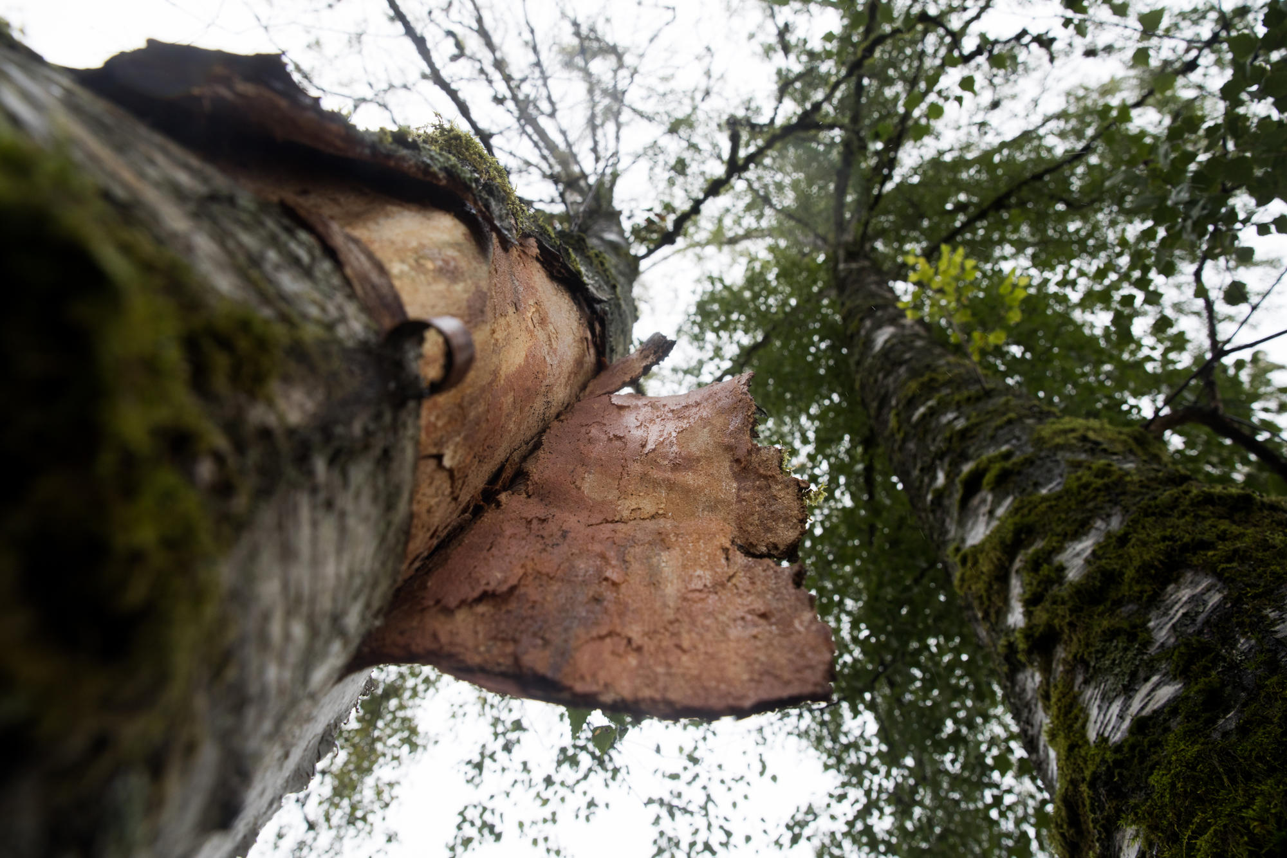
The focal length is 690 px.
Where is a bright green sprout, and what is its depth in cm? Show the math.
Location: (956, 296)
Edge pixels: (902, 260), (1014, 324)
Span in the image = √((1014 − 902)² + (324 − 260)²) = 129 px
True span ≈ 40.0 cm
Depth = focal length × true span / span in the image = 690 × 40.0 / 129 = 214.0 cm
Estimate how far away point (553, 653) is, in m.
0.88
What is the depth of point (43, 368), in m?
0.50
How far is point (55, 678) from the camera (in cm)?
50.2
